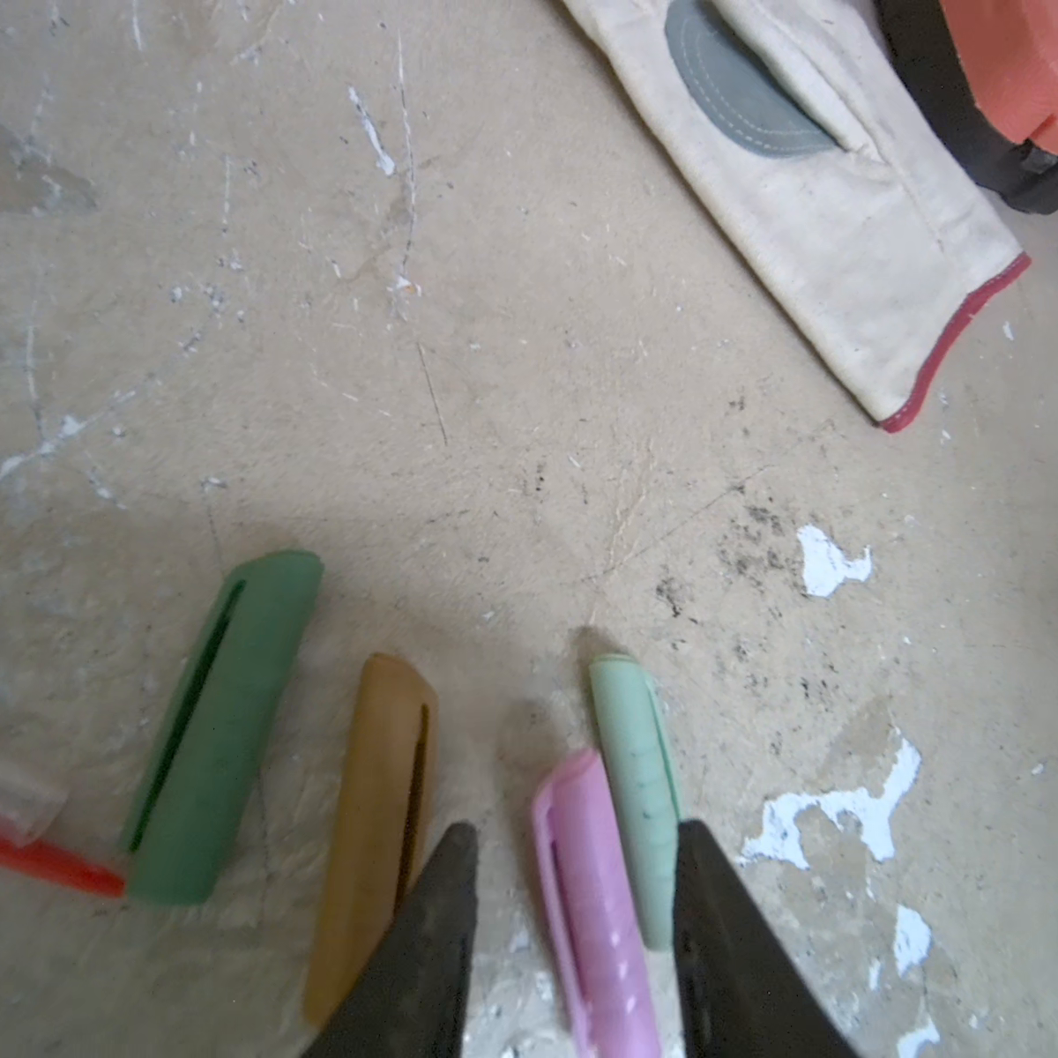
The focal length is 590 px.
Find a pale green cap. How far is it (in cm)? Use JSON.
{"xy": [635, 778], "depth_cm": 13.1}
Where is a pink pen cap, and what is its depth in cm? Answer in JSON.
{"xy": [591, 905], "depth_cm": 12.0}
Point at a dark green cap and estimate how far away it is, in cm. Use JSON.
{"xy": [220, 725], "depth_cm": 10.3}
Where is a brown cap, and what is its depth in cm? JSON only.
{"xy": [375, 826], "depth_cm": 10.9}
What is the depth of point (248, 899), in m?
0.106
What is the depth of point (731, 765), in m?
0.152
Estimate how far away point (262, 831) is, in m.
0.110
